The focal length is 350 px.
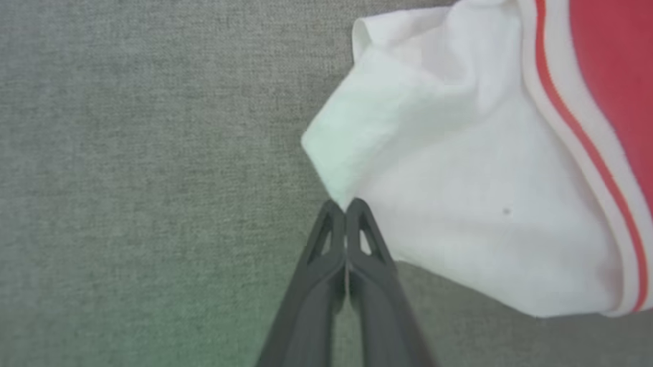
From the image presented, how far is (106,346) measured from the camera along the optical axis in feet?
0.35

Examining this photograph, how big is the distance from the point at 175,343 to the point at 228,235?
3.4 centimetres

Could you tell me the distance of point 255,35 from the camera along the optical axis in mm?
119

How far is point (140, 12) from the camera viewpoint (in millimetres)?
115

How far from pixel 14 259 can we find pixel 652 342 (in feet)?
0.71

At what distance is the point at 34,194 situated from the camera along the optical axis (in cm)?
10.7

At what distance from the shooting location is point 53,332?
106 mm

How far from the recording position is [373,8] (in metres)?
0.13

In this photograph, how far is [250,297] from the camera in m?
0.11

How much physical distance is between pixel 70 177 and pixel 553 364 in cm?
17.0

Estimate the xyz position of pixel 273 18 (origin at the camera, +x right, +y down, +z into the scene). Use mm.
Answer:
(-19, -58, 120)

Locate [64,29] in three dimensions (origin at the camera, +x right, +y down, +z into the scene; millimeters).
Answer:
(-85, -50, 112)

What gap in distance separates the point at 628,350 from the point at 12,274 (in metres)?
0.21

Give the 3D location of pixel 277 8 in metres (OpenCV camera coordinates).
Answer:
(-0.018, -0.062, 0.121)

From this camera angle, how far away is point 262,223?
115mm

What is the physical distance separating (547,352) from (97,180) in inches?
6.27

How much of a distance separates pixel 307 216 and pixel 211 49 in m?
0.06

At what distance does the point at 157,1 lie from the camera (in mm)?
116
